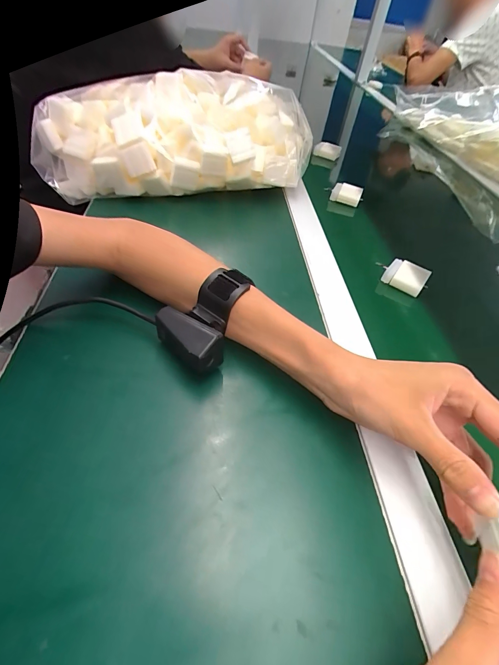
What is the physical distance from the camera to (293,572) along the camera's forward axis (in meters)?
0.20

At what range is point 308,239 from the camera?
1.621ft

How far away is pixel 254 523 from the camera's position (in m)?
0.22

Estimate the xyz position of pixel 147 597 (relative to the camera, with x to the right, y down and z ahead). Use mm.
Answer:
(-60, 155, 192)

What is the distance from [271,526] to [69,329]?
25.0 centimetres

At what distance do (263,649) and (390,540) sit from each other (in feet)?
0.34

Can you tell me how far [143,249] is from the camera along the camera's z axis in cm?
31.2

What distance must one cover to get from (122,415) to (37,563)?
0.10 metres

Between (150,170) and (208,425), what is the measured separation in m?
0.37

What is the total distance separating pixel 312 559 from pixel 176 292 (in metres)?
0.23

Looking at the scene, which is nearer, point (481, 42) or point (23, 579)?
point (23, 579)

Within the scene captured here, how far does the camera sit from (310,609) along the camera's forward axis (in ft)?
0.63

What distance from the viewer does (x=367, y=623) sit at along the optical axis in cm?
18.9

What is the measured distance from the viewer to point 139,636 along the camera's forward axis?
0.18 m

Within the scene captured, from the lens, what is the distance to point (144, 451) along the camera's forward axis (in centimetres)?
24.5

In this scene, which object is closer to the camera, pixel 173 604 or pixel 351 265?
pixel 173 604

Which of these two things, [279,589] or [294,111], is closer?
[279,589]

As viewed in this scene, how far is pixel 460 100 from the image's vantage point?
904 mm

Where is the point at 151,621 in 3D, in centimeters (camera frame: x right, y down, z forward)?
(-5.5, 16.3, 18.6)

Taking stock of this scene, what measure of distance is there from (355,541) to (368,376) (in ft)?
0.36

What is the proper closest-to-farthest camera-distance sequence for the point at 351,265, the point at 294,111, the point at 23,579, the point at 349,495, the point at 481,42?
the point at 23,579 → the point at 349,495 → the point at 294,111 → the point at 351,265 → the point at 481,42

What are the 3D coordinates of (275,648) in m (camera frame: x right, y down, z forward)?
(0.014, 0.173, 0.180)

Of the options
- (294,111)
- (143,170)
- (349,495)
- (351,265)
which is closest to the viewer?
(349,495)
